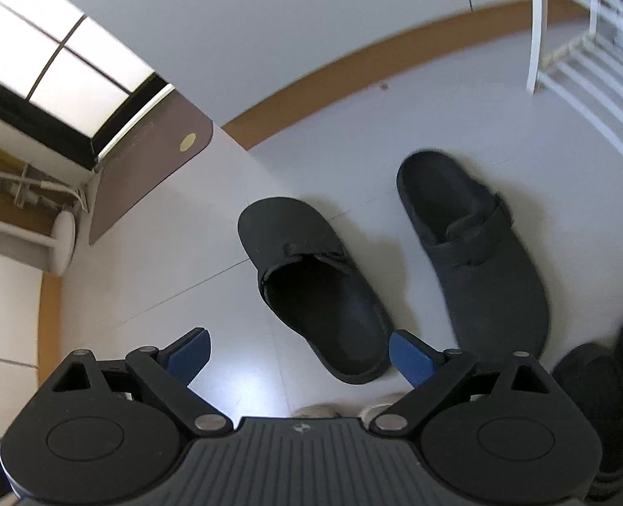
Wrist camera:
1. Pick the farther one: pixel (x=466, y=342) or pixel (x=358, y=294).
pixel (x=358, y=294)
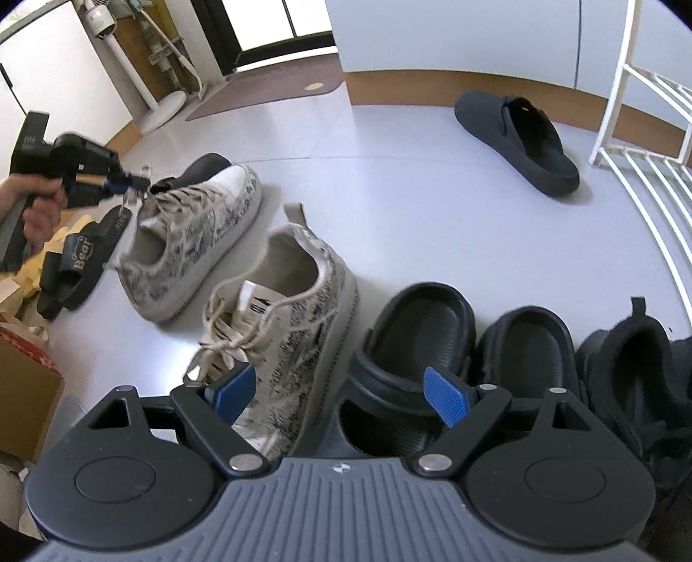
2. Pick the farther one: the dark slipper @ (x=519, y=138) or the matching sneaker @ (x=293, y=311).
the dark slipper
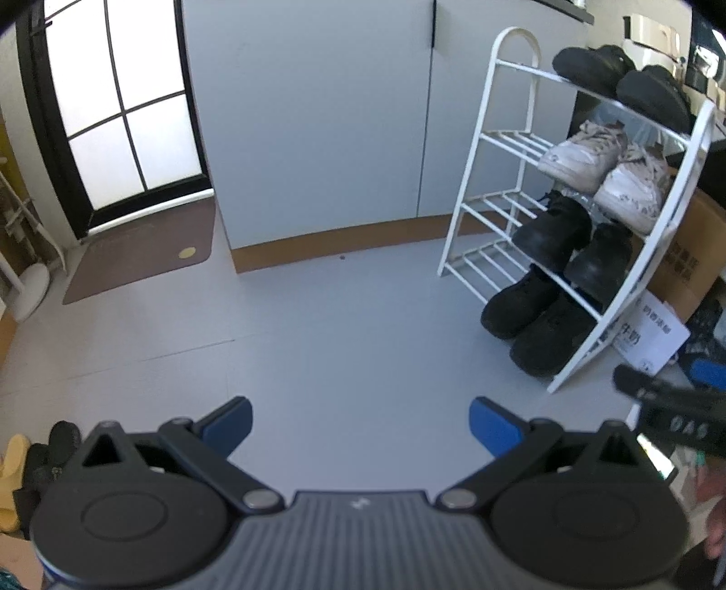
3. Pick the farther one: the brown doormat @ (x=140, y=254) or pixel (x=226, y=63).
the brown doormat @ (x=140, y=254)
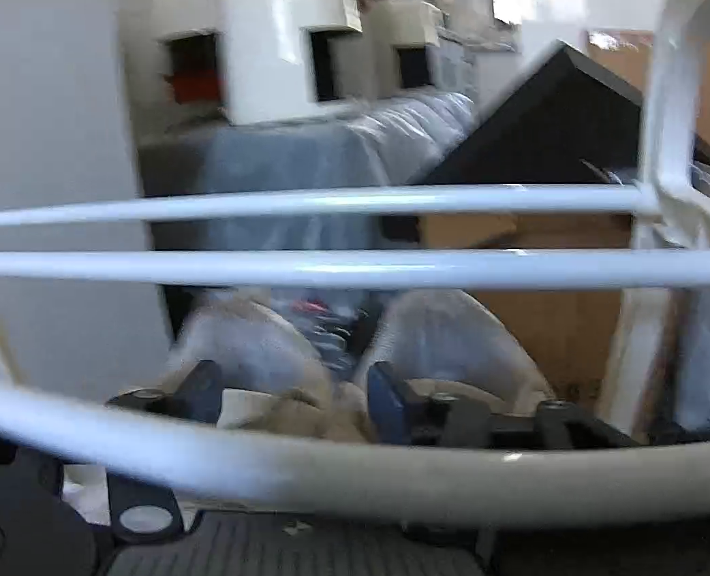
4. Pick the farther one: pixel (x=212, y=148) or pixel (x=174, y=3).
pixel (x=174, y=3)
